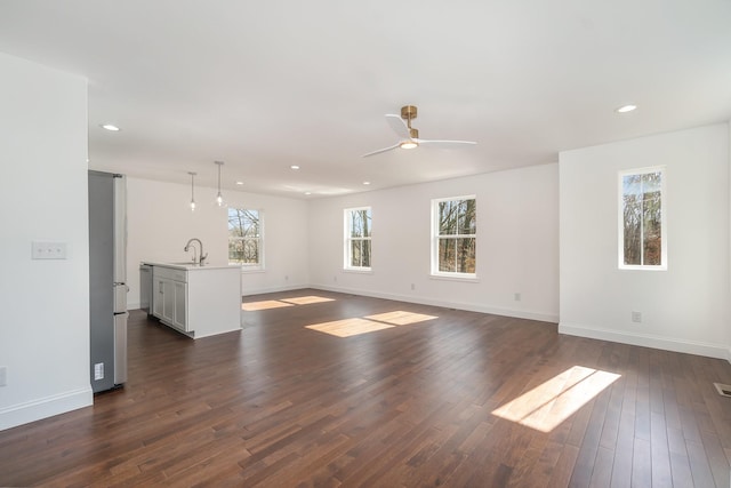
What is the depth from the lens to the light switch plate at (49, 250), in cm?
235.4
